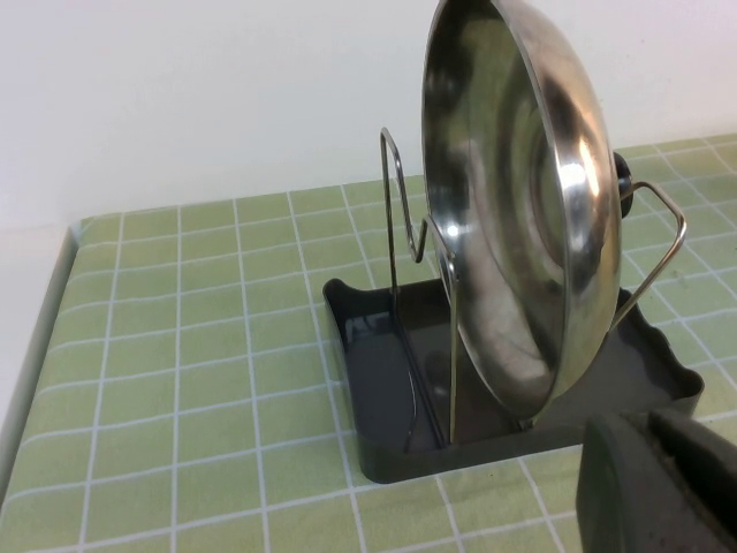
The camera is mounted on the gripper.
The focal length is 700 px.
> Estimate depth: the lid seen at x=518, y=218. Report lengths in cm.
39.9 cm
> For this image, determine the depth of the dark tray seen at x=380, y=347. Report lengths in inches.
18.2 in
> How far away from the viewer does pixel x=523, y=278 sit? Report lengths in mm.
400 mm
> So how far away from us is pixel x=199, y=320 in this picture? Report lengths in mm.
484 mm
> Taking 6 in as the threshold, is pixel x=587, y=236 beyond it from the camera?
yes
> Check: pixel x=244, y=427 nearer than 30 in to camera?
yes
